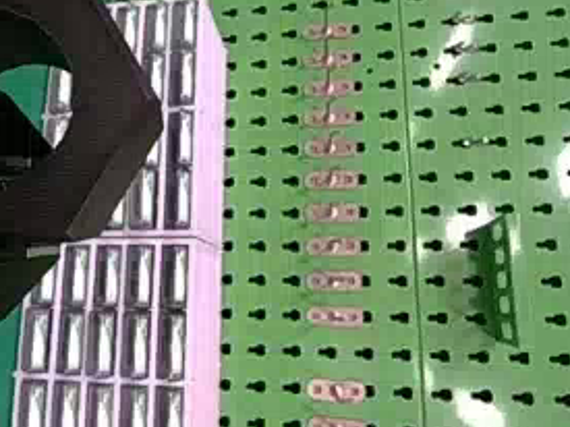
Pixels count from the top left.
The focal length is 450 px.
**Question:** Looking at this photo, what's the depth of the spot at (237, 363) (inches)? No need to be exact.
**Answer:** Roughly 25 in

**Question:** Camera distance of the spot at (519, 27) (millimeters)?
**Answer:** Roughly 701 mm

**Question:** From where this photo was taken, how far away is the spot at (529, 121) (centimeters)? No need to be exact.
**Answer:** Roughly 67 cm

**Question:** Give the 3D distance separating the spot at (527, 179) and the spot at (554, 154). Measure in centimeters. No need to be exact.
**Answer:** Roughly 5 cm

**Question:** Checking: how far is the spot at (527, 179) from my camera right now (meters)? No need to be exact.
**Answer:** Roughly 0.66 m

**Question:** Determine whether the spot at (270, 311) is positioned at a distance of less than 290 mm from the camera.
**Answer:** No

